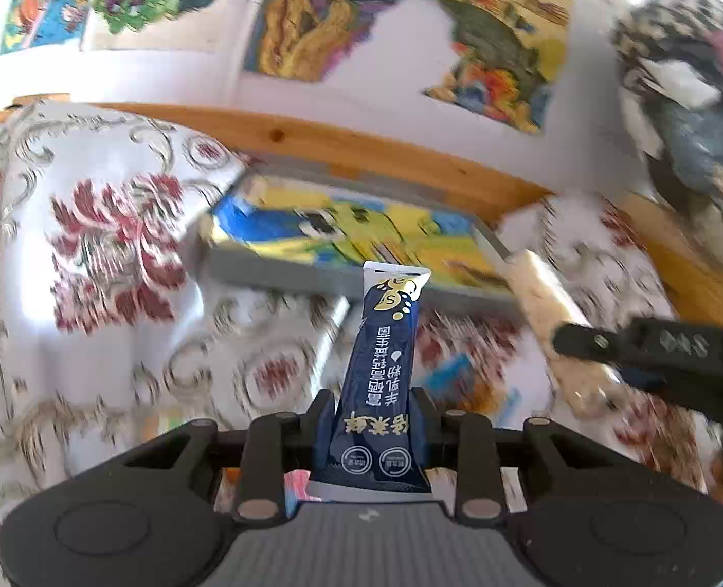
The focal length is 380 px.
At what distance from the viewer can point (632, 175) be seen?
666mm

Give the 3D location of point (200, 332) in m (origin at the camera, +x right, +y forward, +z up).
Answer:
(-0.146, 0.324, -0.034)

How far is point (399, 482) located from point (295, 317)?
26.3 centimetres

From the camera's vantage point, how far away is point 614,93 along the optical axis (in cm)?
58.0

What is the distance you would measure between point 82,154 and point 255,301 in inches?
9.84

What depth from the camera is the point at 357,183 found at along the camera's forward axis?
55.7cm

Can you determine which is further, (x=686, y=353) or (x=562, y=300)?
(x=562, y=300)

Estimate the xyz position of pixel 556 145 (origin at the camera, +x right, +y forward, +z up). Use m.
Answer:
(0.373, 0.629, 0.290)

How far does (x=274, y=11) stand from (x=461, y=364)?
57.3 cm

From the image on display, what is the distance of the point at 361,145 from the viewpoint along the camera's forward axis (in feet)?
1.744

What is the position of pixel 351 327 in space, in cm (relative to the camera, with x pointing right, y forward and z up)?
(-0.9, 34.6, -3.1)

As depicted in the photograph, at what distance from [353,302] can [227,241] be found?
133 mm

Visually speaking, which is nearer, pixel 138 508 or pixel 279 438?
pixel 138 508

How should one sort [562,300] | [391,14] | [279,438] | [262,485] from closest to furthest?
[262,485] < [279,438] < [562,300] < [391,14]

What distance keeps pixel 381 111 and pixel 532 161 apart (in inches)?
11.92

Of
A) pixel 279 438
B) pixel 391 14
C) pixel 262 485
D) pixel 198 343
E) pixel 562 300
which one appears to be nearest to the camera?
pixel 262 485

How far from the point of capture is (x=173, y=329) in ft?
1.005

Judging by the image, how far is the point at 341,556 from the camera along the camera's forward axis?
0.159 ft

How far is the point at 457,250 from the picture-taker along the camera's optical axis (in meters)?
0.529

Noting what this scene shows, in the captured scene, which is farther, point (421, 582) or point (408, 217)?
point (408, 217)

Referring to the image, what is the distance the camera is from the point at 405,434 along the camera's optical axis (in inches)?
4.36

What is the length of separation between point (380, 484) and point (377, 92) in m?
0.595

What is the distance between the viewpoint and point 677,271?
0.480m
